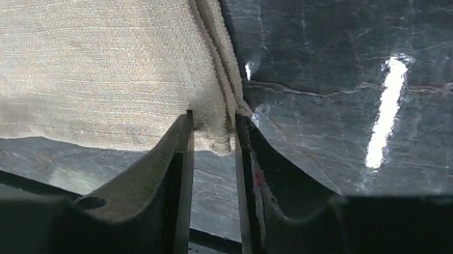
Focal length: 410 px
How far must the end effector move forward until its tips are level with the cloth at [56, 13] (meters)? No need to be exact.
Roughly 0.03 m ahead of the tips.
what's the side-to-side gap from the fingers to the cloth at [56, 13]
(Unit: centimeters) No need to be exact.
6 cm left or so.
